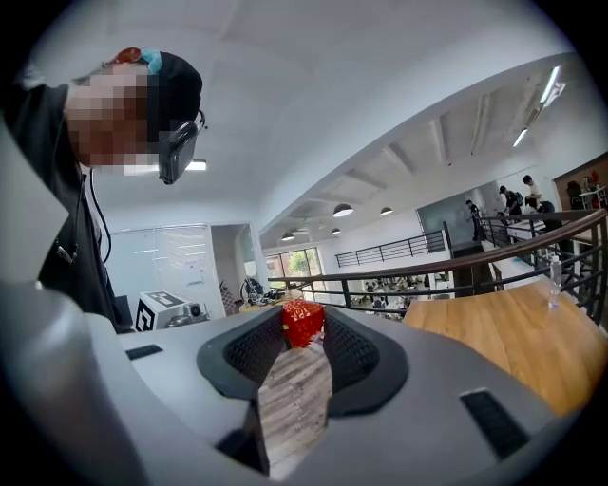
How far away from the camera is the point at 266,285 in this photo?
284.4cm

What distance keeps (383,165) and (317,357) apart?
16.219 feet

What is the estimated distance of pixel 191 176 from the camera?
2285 millimetres

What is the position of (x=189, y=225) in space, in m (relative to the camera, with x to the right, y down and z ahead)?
(-2.114, -0.370, 2.263)

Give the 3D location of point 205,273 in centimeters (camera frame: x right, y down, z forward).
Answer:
(-175.3, 51.2, 227.9)

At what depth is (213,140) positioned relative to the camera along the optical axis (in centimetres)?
187.8

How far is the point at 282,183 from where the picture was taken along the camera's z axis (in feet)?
6.990

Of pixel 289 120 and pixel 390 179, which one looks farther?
pixel 390 179

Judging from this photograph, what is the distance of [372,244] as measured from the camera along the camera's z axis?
602.1 centimetres

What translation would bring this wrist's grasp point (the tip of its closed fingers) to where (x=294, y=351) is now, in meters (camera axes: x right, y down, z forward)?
(-0.123, 1.392, 1.595)

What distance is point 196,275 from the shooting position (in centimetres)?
219.2

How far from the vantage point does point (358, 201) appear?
5.675 meters

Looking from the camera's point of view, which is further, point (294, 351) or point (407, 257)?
point (407, 257)

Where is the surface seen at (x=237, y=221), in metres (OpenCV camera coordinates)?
(-1.349, -0.481, 2.758)

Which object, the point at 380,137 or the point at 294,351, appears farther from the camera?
the point at 294,351

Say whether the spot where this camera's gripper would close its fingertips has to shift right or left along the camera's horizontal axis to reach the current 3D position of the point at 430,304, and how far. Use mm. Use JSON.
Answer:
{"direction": "right", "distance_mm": 797}

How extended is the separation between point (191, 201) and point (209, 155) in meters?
0.953

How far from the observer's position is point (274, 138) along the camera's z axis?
213.2 centimetres

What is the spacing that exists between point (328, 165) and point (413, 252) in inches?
206.25

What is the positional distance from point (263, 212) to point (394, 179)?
193.00 inches

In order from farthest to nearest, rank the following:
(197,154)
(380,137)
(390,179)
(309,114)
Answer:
1. (390,179)
2. (197,154)
3. (309,114)
4. (380,137)

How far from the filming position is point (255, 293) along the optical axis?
183.1 centimetres

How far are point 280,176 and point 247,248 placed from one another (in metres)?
1.777

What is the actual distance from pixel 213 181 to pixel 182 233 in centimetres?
123.8

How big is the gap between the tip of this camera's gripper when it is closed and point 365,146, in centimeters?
144.2

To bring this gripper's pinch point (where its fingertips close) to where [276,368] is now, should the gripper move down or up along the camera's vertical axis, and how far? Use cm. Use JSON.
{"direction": "down", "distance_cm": 140.3}

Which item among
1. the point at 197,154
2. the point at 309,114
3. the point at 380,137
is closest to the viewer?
the point at 380,137
